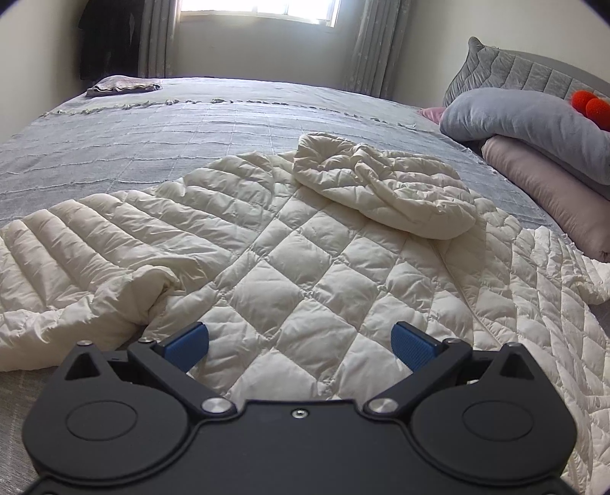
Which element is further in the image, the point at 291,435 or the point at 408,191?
the point at 408,191

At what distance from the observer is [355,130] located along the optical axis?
64.3 centimetres

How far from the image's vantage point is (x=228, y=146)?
425mm

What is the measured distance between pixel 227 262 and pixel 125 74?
2.264 meters

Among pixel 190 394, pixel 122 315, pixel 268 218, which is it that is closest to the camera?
pixel 190 394

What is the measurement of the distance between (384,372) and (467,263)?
17.9cm

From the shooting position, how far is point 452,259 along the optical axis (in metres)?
0.261

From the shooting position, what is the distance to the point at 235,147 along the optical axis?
0.423 metres

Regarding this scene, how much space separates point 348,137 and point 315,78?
6.373 feet

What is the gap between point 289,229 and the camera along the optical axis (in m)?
0.246

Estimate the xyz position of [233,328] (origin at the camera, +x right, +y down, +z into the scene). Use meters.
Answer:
(-0.038, 0.040, 0.158)

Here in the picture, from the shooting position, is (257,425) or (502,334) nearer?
(257,425)

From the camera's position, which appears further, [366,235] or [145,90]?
[145,90]

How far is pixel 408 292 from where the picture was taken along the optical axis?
8.14 inches

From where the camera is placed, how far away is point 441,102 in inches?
63.67

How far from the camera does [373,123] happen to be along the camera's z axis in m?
0.776

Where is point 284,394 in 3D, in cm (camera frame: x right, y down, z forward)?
(-0.8, 6.9, 13.3)

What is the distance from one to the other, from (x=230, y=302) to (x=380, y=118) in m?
0.924

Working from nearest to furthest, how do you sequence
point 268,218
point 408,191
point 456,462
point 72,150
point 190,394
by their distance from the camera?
point 456,462 < point 190,394 < point 268,218 < point 408,191 < point 72,150

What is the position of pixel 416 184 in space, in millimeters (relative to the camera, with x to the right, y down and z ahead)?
(140, -89, 313)

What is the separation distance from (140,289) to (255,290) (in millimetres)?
74

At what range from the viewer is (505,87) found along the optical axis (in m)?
1.015

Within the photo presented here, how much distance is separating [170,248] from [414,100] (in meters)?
2.391
